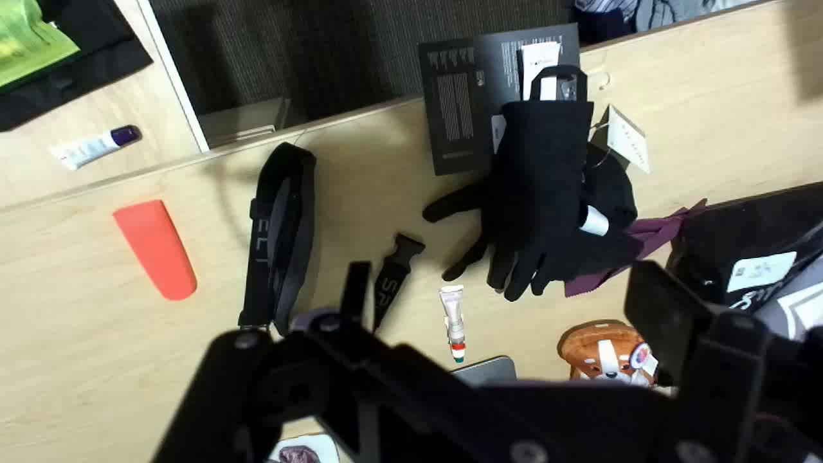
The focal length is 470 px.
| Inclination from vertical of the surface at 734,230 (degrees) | 53 |
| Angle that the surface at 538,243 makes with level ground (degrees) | 27 |
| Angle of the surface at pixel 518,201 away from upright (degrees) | 47 |
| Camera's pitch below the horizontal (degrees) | 62 |
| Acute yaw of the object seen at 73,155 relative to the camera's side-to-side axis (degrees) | 15 |
